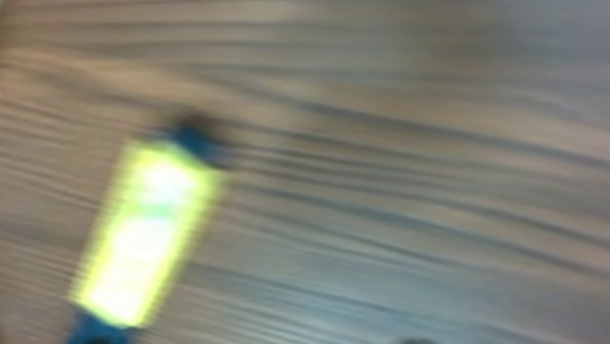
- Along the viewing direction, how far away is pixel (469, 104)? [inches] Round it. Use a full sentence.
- Pixel (469, 104) is at a depth of 6 in.
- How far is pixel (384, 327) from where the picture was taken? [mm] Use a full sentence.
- Pixel (384, 327) appears at a camera distance of 177 mm.
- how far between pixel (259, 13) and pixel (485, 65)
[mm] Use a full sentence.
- Pixel (259, 13) and pixel (485, 65) sit about 68 mm from each other.
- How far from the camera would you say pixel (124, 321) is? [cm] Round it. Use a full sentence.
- Pixel (124, 321) appears at a camera distance of 19 cm.
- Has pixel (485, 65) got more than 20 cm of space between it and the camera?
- No
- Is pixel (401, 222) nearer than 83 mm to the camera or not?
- No
